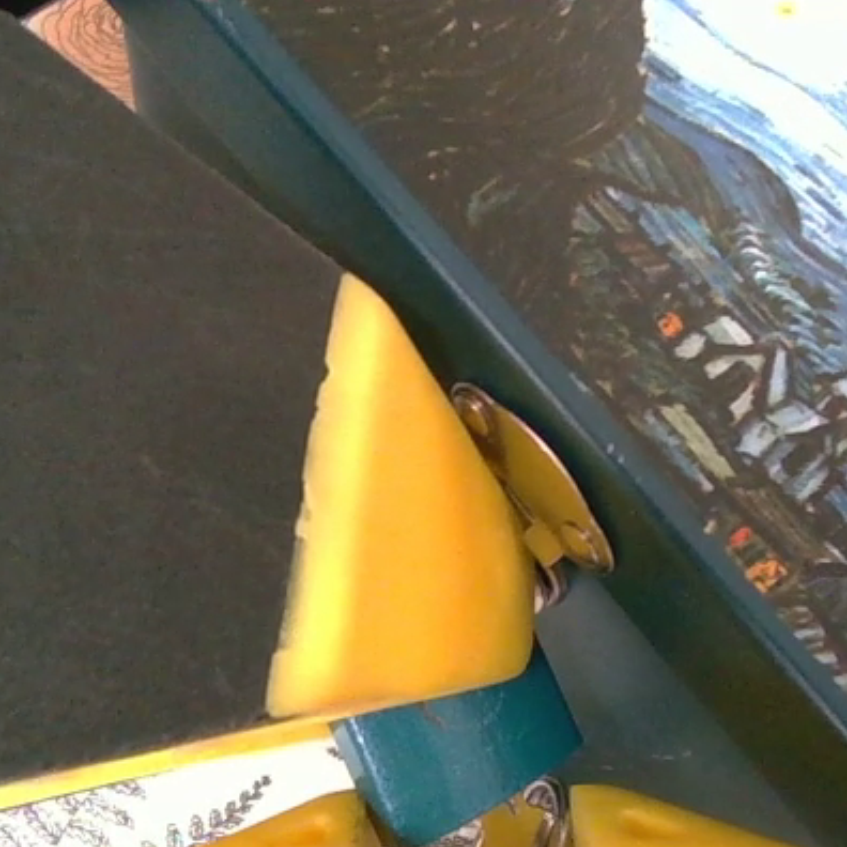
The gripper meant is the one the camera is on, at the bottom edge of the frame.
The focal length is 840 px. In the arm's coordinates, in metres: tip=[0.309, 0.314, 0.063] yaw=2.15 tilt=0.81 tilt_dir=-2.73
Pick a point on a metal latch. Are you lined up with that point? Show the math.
Metal latch: pixel (559, 522)
Going straight down, the gripper lands at: (474, 828)
Offset right in the picture ~ 0.005 m
Offset up in the picture ~ 0.028 m
Picture right, in the arm's axes = (cos(yaw), sin(yaw)) = (cos(2.15), sin(2.15)) = (-0.547, 0.837)
Picture up, in the arm's axes = (-sin(yaw), cos(yaw)) = (-0.837, -0.547)
Move = offset right * picture right + offset up * picture up = 0.005 * (-0.547, 0.837) + 0.028 * (-0.837, -0.547) = (-0.026, -0.011) m
Goal = tip + move = (0.309, 0.314) + (-0.026, -0.011) = (0.283, 0.303) m
Distance to move = sqrt((-0.026)**2 + (-0.011)**2) = 0.028 m
Lined up (within 0.02 m)? 0.028 >= 0.02, so no
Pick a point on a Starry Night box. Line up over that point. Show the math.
Starry Night box: pixel (788, 259)
Going straight down, the gripper lands at: (474, 828)
Offset right in the picture ~ 0.031 m
Offset up in the picture ~ 0.057 m
Picture right, in the arm's axes = (cos(yaw), sin(yaw)) = (cos(2.15), sin(2.15)) = (-0.547, 0.837)
Picture up, in the arm's axes = (-sin(yaw), cos(yaw)) = (-0.837, -0.547)
Move = offset right * picture right + offset up * picture up = 0.031 * (-0.547, 0.837) + 0.057 * (-0.837, -0.547) = (-0.065, -0.005) m
Goal = tip + move = (0.309, 0.314) + (-0.065, -0.005) = (0.244, 0.309) m
Distance to move = sqrt((-0.065)**2 + (-0.005)**2) = 0.065 m
Lined up to begin with (within 0.02 m)? 0.065 >= 0.02, so no
